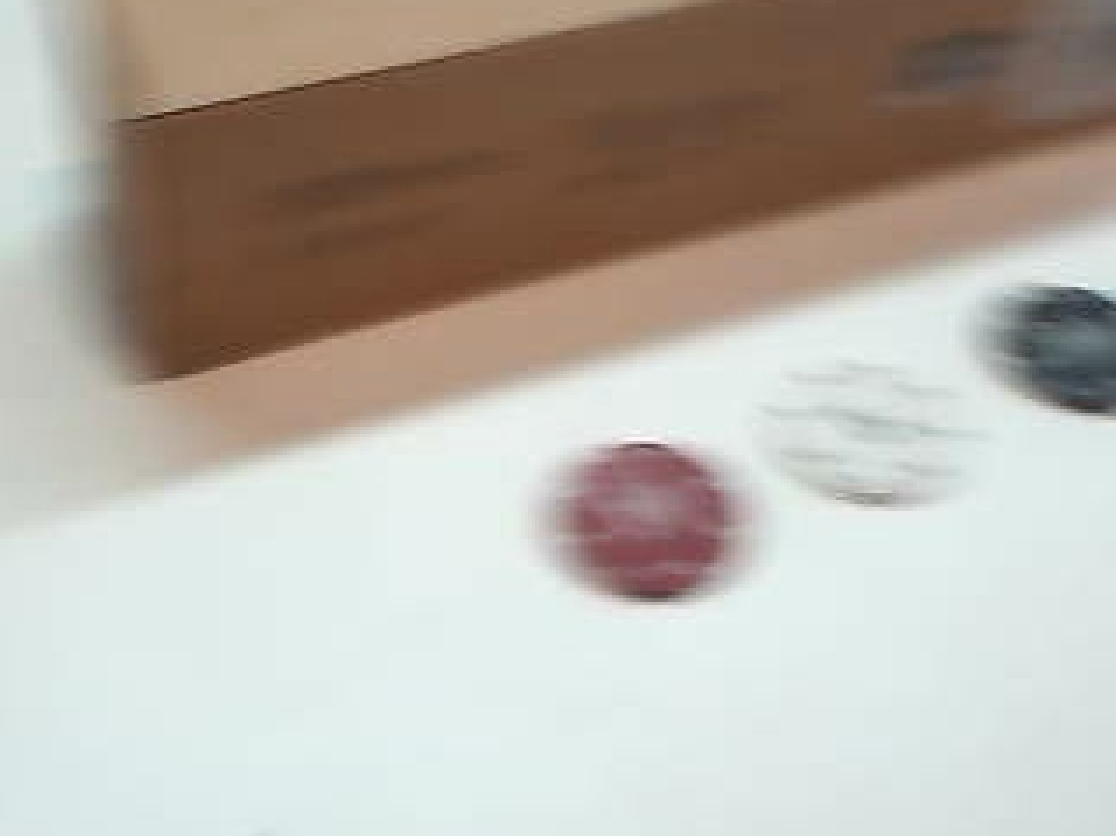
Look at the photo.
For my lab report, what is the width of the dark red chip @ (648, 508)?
33 mm

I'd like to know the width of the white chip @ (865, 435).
43 mm

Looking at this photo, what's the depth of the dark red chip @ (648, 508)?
318 mm

